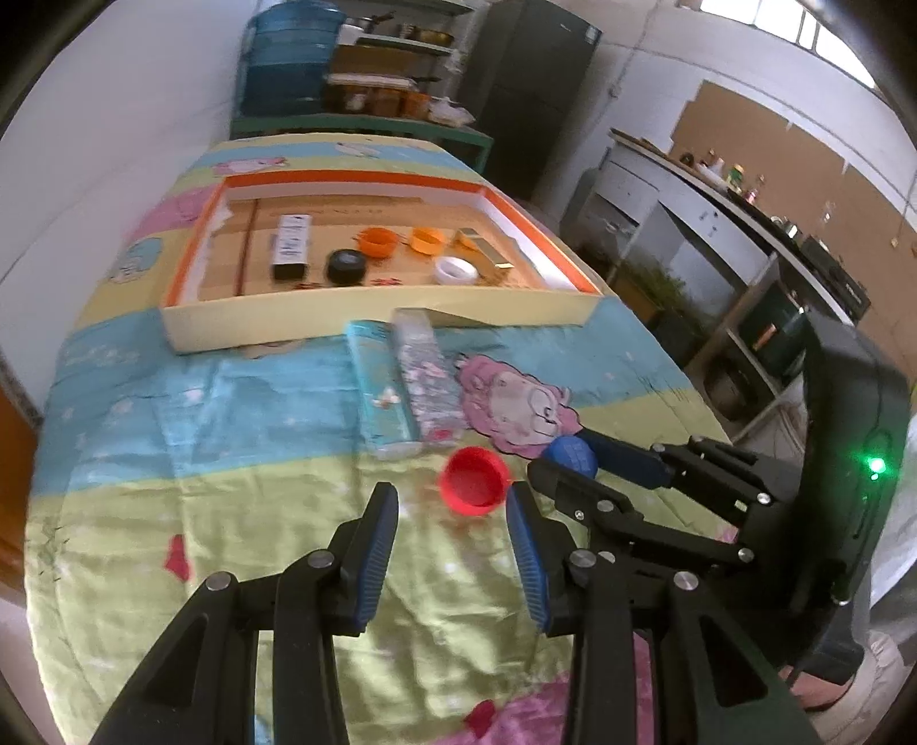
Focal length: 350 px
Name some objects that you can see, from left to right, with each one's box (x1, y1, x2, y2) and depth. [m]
black bottle cap: [326, 249, 367, 286], 0.215 m
white bottle cap: [433, 256, 479, 285], 0.259 m
red bottle cap: [438, 446, 512, 516], 0.153 m

